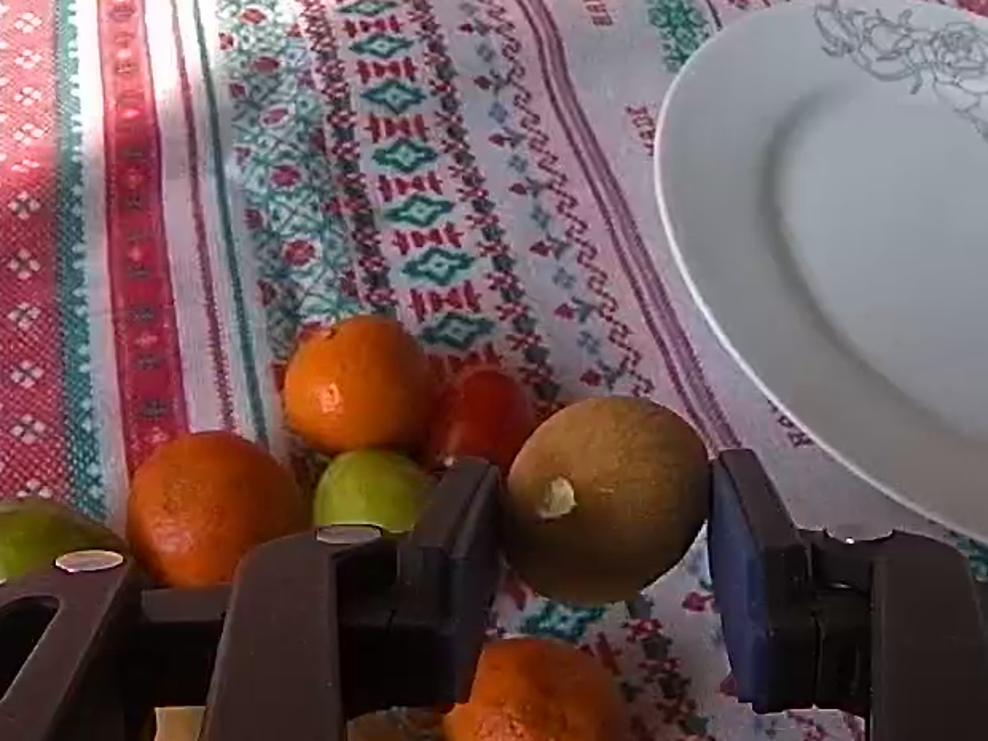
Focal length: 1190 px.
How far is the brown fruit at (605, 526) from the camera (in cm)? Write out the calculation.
Real size ~ 2.7 cm
Opposite edges: (605, 397), (605, 604)
Size in pixels = 604 - 397 = 207 px
Distance = focal length * real size / size in pixels = 1190 * 2.7 / 207 = 15.5 cm
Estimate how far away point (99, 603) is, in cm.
8.6
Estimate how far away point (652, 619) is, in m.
0.22
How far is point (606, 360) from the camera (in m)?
0.27
